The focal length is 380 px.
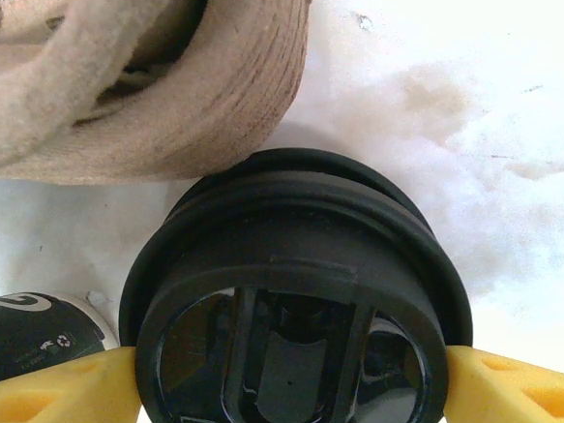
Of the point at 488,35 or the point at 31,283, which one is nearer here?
the point at 488,35

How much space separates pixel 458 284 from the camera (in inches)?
3.37

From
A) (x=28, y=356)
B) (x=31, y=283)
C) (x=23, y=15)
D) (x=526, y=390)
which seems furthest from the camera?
(x=31, y=283)

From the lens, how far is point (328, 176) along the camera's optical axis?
0.09m

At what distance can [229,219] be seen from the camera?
0.278 feet

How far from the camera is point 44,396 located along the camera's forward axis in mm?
70

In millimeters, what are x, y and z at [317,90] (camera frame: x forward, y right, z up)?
(139, 13, 44)

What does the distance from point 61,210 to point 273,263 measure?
0.416ft

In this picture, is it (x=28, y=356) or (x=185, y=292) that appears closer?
(x=185, y=292)

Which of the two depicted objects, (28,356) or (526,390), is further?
(28,356)

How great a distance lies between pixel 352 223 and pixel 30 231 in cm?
14.5

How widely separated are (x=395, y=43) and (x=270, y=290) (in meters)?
0.11

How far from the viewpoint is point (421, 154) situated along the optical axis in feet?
0.44

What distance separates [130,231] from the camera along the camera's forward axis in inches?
6.06

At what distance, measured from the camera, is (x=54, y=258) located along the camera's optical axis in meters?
0.16

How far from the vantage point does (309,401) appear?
0.08 metres

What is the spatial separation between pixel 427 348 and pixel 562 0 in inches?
4.96

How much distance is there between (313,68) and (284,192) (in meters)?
0.07

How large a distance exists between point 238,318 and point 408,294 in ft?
0.11

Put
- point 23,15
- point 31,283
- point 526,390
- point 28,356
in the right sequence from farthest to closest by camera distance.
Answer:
point 31,283
point 28,356
point 23,15
point 526,390

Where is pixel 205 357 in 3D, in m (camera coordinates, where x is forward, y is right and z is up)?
(0.080, -0.016, -0.031)

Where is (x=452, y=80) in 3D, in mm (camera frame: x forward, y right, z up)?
(131, 59, 45)

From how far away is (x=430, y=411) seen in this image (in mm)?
82
